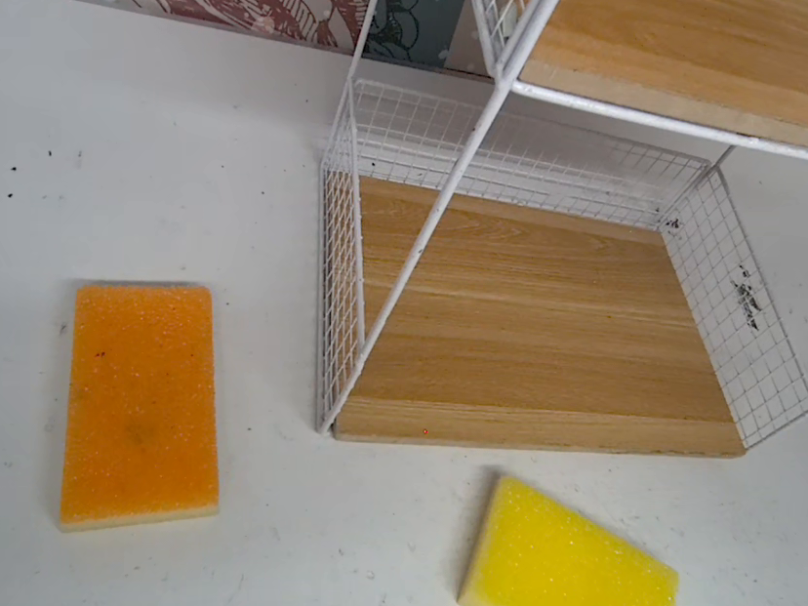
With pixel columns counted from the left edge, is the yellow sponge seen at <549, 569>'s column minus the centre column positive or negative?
Positive.
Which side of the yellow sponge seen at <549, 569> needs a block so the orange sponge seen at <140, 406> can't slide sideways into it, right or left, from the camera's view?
Left.
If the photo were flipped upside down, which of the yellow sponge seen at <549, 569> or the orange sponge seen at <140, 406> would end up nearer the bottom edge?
The orange sponge.
